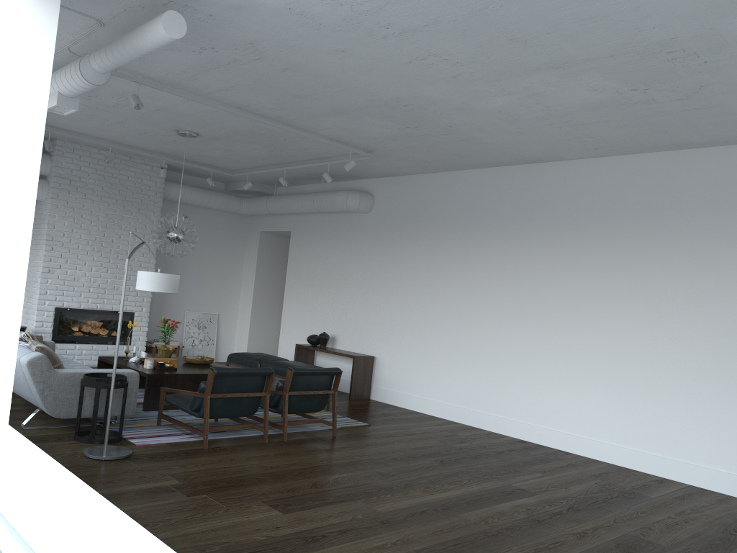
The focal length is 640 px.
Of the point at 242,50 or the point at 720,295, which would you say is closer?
the point at 242,50

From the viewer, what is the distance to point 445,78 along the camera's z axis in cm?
506

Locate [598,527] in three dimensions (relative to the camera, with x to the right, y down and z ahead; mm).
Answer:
(1607, 1753, 4461)

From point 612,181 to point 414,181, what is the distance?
2887 mm

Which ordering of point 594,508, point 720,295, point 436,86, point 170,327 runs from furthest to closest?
point 170,327, point 720,295, point 436,86, point 594,508

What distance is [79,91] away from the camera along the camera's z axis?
4.77 meters

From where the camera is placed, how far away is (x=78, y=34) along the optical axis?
494 centimetres

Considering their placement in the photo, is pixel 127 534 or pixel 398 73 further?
pixel 398 73

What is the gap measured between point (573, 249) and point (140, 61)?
4.79 meters

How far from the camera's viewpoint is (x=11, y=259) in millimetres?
3235

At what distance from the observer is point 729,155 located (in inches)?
238

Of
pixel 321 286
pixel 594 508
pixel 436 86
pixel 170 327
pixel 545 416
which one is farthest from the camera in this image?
pixel 321 286

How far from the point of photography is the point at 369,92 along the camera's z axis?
18.4ft

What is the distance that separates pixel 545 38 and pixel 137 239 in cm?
746

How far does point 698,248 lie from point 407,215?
392 cm

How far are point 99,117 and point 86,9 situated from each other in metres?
3.31

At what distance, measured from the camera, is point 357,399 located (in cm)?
892

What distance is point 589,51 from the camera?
14.0ft

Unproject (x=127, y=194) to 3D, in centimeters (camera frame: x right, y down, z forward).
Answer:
(-367, -125, 971)

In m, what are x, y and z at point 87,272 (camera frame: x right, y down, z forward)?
(-4.12, -0.06, 9.36)

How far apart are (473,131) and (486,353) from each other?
2778mm

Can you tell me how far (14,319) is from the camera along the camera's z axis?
3254mm

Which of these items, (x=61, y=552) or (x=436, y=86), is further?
(x=436, y=86)
